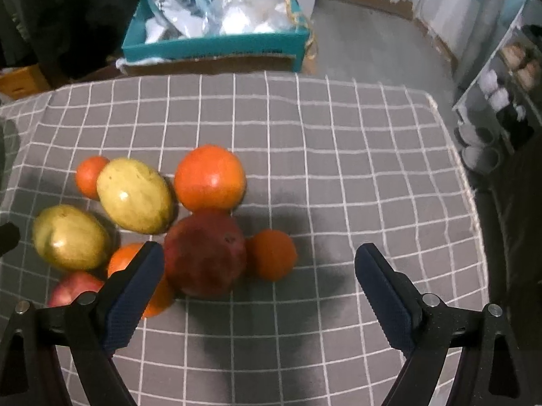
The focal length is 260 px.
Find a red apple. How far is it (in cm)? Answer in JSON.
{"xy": [205, 246], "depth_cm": 16.9}
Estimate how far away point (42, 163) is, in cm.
23.9
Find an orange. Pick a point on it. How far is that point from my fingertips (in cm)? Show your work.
Where the fingertips would meet: at (262, 248), depth: about 12.9 cm
Orange: at (209, 179), depth: about 21.7 cm
Ahead = object depth - fingertip depth = 21.7 - 12.9 = 8.8 cm
Right of the fingertips: about -4.4 cm
Down from the fingertips: about -3.5 cm
Straight-line distance = sqrt(ahead^2 + right^2 + down^2) = sqrt(8.8^2 + (-4.4)^2 + (-3.5)^2) = 10.4 cm
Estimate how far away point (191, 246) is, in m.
0.170
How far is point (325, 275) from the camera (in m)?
0.229
